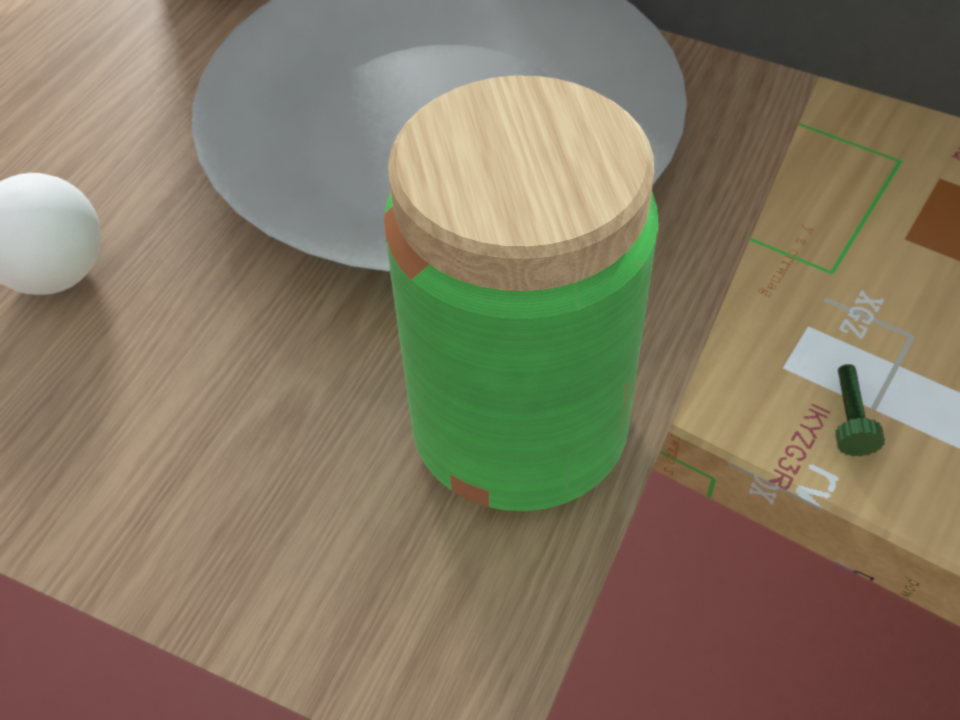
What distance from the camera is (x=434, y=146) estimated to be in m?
0.266

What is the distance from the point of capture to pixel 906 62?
43.7 centimetres

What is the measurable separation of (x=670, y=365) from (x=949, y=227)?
0.127 m

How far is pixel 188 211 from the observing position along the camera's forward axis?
42.2cm

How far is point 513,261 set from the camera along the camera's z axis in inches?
9.70

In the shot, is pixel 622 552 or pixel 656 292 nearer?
pixel 656 292

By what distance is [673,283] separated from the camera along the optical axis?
1.289 feet

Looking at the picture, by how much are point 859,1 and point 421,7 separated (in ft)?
0.601

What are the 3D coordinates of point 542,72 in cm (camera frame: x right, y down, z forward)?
(2.7, -12.2, 46.1)

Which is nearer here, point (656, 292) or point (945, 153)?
point (656, 292)

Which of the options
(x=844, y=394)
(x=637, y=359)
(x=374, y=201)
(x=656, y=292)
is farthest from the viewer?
(x=374, y=201)

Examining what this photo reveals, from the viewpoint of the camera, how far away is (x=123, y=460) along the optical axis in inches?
13.89

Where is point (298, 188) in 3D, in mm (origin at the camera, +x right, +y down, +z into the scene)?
(-69, -66, 415)

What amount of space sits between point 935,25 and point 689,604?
0.642 m

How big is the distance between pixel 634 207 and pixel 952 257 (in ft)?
0.652

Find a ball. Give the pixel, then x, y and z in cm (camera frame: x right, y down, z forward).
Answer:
[45,234], at (-14.7, -4.3, 36.8)

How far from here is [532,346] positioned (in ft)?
0.874

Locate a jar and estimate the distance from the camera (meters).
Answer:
(520, 285), 0.253 meters

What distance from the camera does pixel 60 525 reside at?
1.112ft
